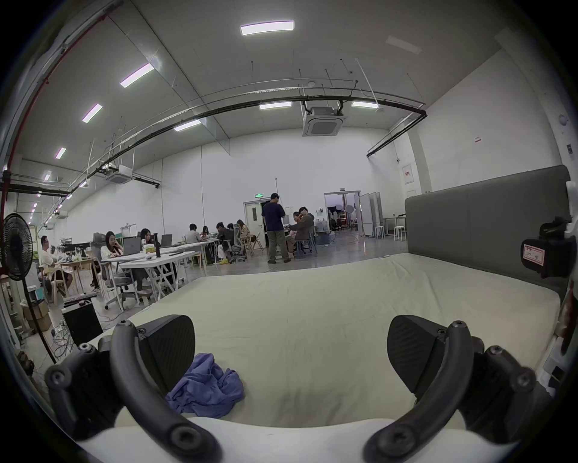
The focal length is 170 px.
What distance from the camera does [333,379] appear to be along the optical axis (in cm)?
30.7

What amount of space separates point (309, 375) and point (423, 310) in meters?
0.486

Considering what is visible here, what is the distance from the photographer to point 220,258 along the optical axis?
15.916ft

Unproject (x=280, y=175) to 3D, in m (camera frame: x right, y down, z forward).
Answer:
(-0.383, -2.427, 7.144)

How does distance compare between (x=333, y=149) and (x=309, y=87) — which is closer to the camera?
(x=309, y=87)

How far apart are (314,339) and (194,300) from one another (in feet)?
2.490

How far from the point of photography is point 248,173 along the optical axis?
23.290 ft

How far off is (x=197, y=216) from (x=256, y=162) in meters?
3.613

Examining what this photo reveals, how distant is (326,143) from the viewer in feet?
23.323

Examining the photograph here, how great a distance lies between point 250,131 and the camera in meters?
6.764

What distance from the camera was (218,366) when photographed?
0.333 meters

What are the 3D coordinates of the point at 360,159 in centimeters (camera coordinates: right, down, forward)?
(335.6, -340.5, 716.2)

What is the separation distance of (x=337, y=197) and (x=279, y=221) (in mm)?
4632

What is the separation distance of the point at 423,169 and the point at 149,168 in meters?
13.722

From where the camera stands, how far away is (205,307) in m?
0.784

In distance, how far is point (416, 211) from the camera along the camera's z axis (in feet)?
3.915

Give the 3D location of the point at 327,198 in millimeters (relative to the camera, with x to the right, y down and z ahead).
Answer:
(1748, -1547, 7594)

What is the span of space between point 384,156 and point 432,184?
2724 millimetres

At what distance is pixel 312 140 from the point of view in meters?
7.090

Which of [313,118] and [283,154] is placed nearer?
[313,118]

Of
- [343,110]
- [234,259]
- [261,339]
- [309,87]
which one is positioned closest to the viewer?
[261,339]

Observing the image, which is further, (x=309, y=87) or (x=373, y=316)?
(x=309, y=87)

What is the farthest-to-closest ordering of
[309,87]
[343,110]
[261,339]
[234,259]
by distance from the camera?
1. [343,110]
2. [234,259]
3. [309,87]
4. [261,339]
